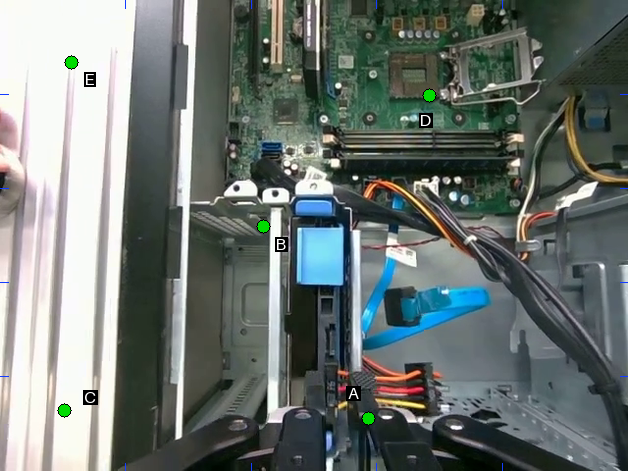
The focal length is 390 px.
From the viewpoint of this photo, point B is 0.264 m away.
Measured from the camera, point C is 0.332 m away.
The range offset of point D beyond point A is 0.212 m.
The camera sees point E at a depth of 0.364 m.
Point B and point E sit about 0.271 m from each other.
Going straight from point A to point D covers 0.287 m.
